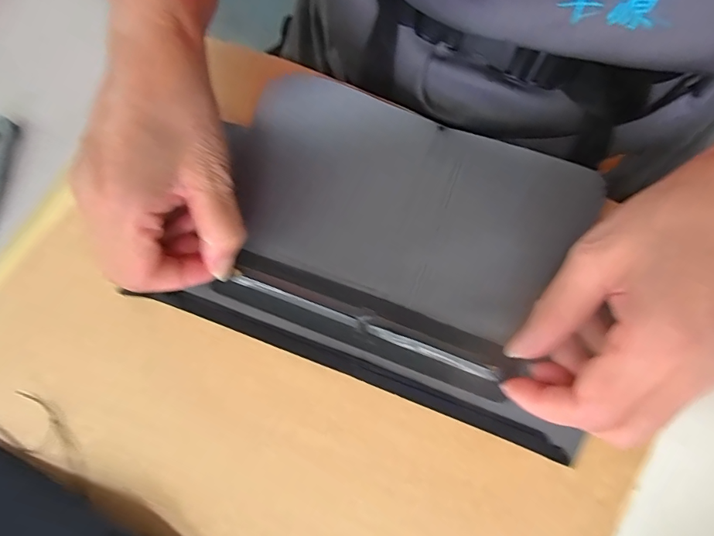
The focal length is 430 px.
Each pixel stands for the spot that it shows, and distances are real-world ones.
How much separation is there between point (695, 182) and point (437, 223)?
0.412ft

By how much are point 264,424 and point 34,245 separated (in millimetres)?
186

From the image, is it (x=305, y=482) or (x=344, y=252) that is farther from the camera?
(x=344, y=252)

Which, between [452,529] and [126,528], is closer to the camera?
[452,529]

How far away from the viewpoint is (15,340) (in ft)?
0.867

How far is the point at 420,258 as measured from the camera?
24.8 cm

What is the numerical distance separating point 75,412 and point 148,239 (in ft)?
0.363

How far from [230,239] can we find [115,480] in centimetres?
13.8

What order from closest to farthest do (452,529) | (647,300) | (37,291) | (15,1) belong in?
(647,300)
(452,529)
(37,291)
(15,1)

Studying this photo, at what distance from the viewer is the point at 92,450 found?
242 millimetres

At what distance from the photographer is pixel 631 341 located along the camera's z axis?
162 mm

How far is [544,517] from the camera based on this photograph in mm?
203

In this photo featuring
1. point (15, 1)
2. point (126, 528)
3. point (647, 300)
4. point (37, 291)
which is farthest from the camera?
point (15, 1)

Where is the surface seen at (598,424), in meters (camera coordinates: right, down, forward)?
(0.100, 0.065, 0.174)

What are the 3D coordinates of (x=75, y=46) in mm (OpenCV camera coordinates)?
(-273, -216, 444)

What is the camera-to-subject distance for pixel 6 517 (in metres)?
0.233

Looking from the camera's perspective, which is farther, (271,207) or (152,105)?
(271,207)

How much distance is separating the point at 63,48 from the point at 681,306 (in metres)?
0.539

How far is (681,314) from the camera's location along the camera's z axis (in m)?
0.153

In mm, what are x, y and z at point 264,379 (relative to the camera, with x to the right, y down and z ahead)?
(-50, 61, 242)

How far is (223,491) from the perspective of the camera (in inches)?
8.89

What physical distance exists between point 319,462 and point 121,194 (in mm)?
159

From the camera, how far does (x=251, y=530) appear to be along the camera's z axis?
8.60 inches
